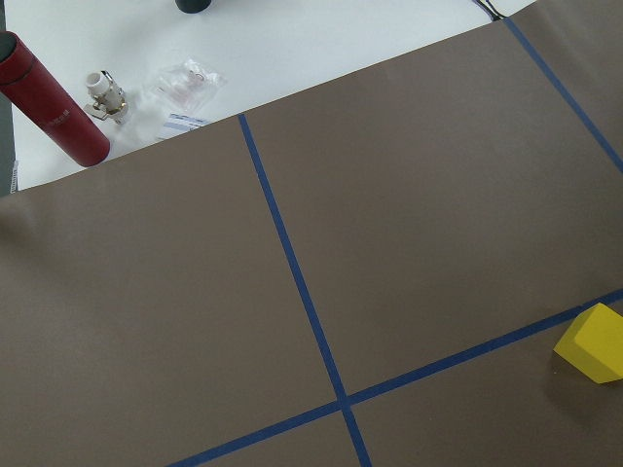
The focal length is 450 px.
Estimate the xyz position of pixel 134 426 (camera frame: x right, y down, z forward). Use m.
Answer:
(-0.172, 0.186, 0.439)

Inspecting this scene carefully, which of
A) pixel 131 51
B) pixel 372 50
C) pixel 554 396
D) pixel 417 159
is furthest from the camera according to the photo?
pixel 131 51

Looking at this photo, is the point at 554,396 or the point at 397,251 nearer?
the point at 554,396

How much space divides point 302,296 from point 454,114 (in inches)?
11.28

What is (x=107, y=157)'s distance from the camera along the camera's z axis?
669 millimetres

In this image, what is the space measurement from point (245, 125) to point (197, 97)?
6.95 inches

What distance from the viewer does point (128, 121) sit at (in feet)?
2.264

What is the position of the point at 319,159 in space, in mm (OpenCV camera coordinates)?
(10, -91, 539)

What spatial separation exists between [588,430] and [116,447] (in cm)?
43.5

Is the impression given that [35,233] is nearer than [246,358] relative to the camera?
No

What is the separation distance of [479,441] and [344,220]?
25.2 cm

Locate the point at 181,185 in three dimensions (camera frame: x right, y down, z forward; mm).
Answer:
(-157, -60, 544)

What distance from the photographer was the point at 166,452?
0.426m

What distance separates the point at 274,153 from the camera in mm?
549

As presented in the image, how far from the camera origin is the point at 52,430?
0.445 m

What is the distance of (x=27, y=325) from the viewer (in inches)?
19.40

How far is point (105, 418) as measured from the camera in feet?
1.461

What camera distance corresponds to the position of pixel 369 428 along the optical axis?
1.370ft

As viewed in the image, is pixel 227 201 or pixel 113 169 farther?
pixel 113 169

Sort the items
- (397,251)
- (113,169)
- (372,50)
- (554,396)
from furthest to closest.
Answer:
(372,50), (113,169), (397,251), (554,396)

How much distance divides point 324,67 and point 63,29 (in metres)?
0.475

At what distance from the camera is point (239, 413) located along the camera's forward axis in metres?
0.434

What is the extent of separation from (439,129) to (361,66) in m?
0.216
